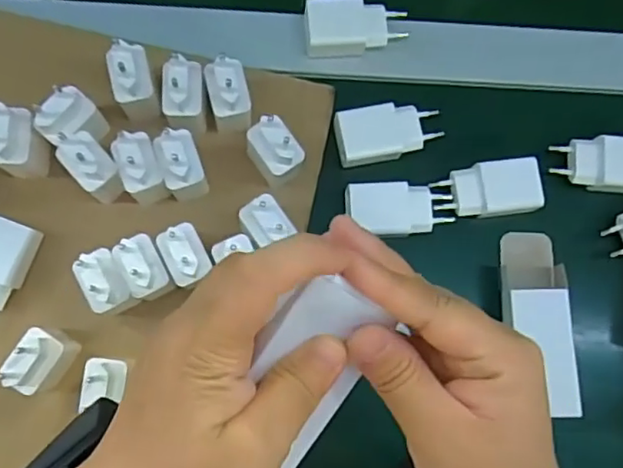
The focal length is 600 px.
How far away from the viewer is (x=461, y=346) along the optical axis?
215 millimetres

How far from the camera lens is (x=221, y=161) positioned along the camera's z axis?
461 mm

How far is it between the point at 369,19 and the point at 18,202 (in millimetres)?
299

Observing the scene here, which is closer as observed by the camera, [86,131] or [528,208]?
[86,131]

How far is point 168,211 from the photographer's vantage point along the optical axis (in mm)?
452

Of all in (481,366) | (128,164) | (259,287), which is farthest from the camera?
(128,164)

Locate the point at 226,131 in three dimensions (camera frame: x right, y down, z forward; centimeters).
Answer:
(-6.6, -7.9, 46.3)

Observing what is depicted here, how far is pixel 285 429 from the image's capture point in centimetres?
20.4

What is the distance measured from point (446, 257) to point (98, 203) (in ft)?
0.902

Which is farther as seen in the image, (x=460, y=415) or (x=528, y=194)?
(x=528, y=194)

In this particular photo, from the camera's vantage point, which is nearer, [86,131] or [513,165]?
[86,131]

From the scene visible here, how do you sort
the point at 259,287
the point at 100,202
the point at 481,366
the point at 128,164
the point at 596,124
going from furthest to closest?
the point at 596,124 → the point at 100,202 → the point at 128,164 → the point at 481,366 → the point at 259,287

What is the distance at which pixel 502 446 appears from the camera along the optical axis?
21.3cm

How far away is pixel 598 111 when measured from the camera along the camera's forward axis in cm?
49.3

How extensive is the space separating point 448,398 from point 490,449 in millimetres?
22

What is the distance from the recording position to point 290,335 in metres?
0.222

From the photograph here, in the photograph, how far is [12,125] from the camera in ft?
1.303

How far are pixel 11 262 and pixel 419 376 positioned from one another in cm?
31.7

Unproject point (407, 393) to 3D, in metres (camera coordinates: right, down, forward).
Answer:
(0.035, 0.058, 0.219)

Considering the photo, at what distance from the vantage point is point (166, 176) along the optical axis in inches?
16.26

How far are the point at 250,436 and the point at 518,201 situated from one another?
326mm

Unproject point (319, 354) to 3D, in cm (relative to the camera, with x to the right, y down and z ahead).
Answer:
(0.3, 4.4, 21.9)

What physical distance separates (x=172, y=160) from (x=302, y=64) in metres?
0.153
